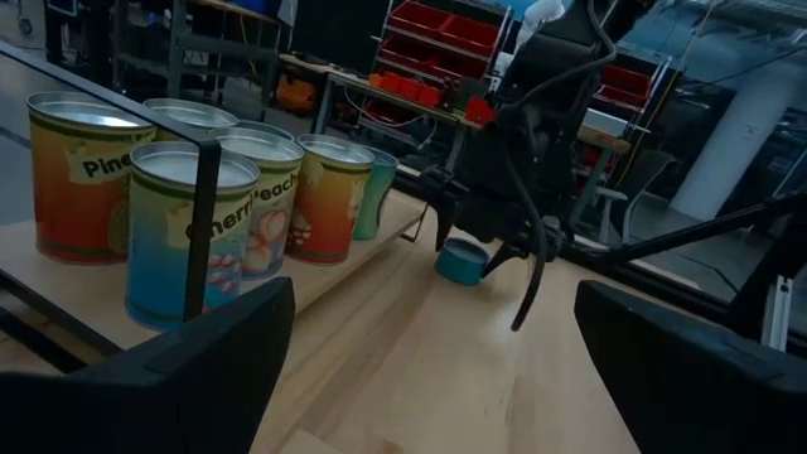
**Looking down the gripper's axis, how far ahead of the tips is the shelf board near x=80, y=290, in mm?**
Approximately 129 mm

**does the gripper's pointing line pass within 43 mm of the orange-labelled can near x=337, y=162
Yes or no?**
No

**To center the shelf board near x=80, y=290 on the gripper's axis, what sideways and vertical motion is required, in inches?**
8.5 in left, then 2.6 in down

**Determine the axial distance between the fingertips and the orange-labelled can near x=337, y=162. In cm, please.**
Approximately 23.6 cm

